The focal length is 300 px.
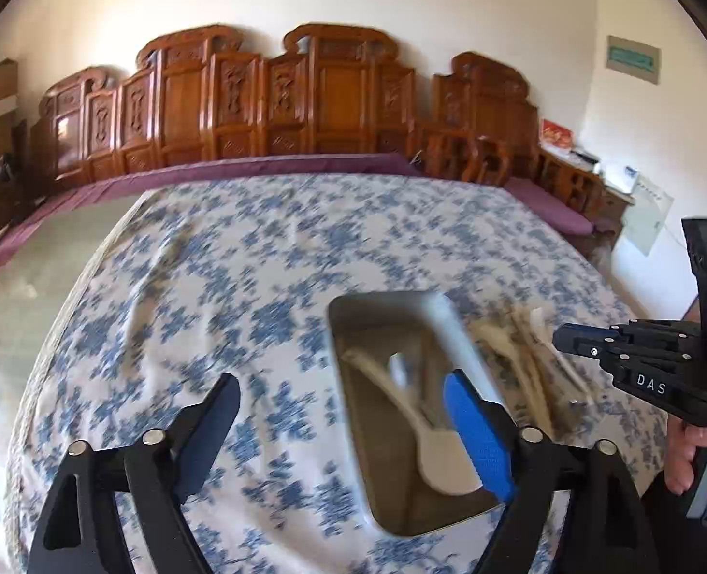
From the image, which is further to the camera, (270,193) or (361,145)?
(361,145)

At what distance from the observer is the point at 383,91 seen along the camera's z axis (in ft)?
3.76

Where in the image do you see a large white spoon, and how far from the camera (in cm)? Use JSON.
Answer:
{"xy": [433, 443], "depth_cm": 20.4}

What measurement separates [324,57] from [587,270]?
127.6cm

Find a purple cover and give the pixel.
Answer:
[247, 173]

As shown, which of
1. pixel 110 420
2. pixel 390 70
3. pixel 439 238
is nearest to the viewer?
pixel 110 420

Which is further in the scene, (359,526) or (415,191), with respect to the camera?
(415,191)

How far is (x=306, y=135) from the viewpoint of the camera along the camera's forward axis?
1176mm

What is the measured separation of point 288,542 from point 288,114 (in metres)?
1.36

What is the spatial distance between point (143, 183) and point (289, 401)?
116.4 cm

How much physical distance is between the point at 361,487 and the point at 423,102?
60.51 inches

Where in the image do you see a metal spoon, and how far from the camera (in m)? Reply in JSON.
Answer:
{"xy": [399, 371], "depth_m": 0.244}

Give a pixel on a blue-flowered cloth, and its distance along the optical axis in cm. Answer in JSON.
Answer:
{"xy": [228, 281], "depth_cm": 35.3}

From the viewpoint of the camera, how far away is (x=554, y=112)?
132.1 centimetres

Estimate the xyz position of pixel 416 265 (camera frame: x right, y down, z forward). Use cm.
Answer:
(9.1, -3.1, 42.1)

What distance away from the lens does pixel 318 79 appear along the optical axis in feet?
3.51

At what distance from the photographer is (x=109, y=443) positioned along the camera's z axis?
0.17 m

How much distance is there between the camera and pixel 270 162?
3.581 feet

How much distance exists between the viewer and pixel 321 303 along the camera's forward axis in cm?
34.1

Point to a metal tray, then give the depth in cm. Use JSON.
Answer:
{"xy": [344, 335], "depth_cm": 30.1}

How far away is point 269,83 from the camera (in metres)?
1.04

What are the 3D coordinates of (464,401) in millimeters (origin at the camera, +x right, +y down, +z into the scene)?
(41, 42, 98)
